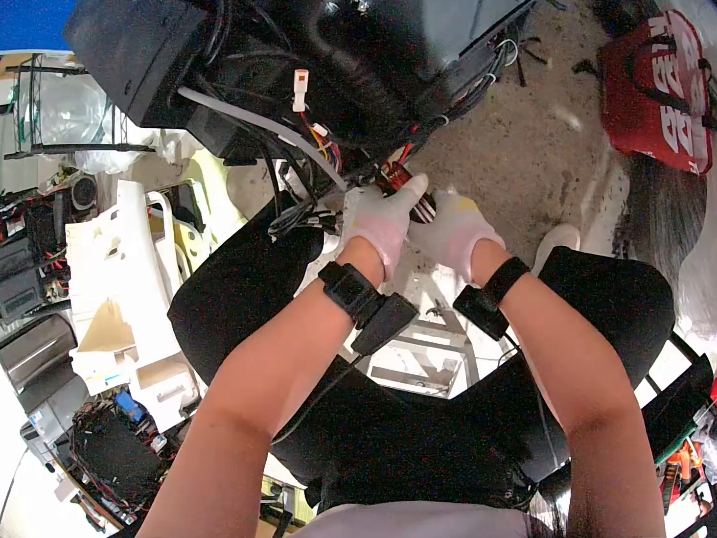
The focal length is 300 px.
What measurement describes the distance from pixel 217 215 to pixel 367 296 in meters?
0.73

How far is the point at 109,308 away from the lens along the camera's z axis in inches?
27.62

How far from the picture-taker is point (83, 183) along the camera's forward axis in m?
0.85

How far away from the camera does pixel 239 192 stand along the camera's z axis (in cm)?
78.6

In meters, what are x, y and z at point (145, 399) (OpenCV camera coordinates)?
(-0.441, 0.265, 0.469)

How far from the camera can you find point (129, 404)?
3.254 ft

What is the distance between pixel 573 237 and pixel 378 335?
1.970 feet

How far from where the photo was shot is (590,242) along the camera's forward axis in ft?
1.97

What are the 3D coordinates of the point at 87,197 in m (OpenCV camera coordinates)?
(-1.174, -0.341, 0.894)

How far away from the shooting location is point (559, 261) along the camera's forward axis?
0.56m

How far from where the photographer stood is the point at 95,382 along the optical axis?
0.65 metres

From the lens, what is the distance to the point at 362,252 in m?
0.29

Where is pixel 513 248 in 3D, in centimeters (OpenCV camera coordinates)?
(38.0, -5.5, 67.5)

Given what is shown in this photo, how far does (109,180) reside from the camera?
0.88 meters
